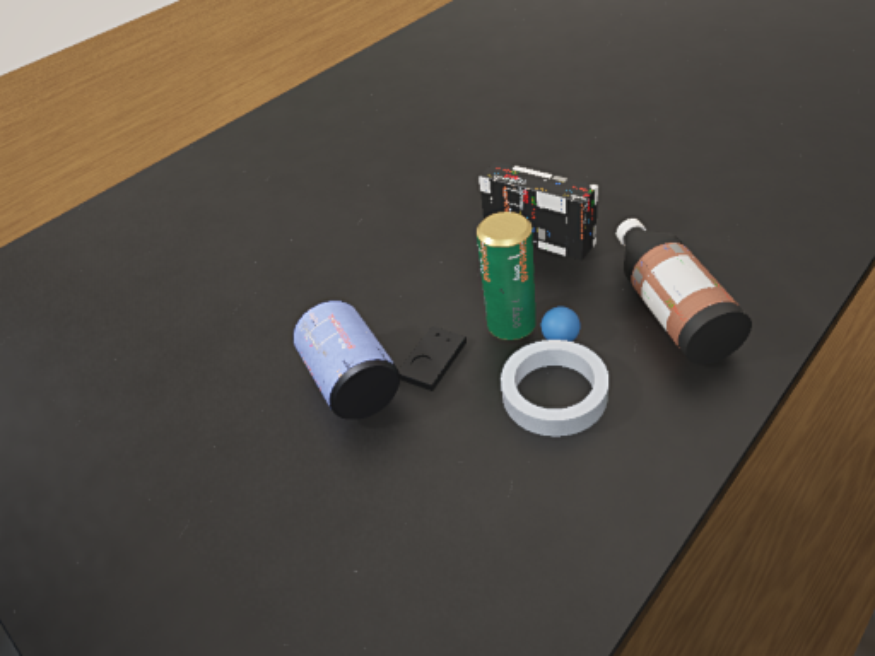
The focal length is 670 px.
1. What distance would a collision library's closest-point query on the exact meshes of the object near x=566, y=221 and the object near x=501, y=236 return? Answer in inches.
Approx. 4.1 inches.
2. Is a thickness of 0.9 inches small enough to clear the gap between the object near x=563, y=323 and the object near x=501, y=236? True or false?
False.
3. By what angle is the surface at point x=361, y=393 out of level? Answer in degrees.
Approx. 90°.
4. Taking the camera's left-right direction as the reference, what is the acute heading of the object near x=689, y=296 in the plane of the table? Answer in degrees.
Approx. 75°.
